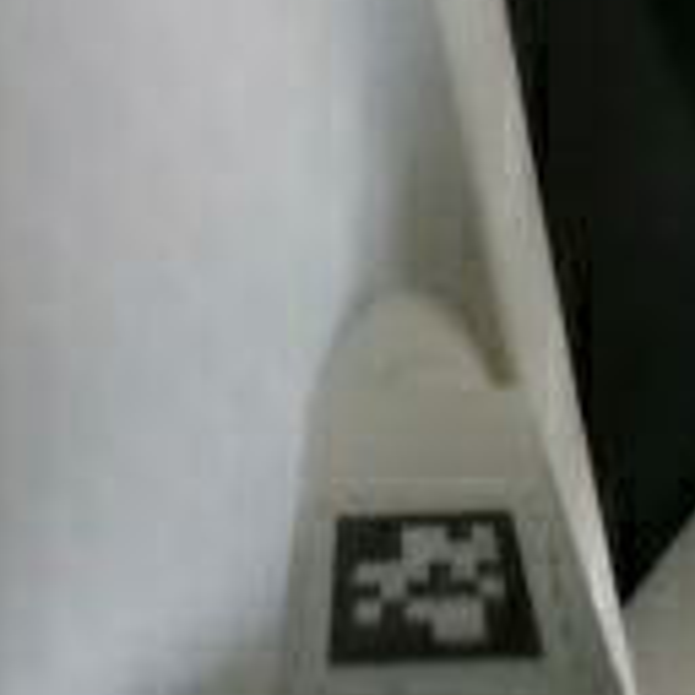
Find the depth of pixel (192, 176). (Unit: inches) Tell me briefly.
Somewhere near 5.6 inches.

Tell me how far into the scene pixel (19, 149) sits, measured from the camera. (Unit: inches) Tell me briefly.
Its depth is about 5.5 inches.

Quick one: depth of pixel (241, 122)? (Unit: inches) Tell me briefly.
The depth is 5.5 inches.

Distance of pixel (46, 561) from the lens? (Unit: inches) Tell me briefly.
6.0 inches or so.

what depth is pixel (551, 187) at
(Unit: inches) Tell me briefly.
5.7 inches, roughly.

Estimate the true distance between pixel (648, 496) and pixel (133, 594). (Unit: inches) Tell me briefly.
That's roughly 3.7 inches.

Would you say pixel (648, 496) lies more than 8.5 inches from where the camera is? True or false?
False

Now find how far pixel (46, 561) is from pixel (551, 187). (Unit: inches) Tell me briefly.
3.7 inches or so.

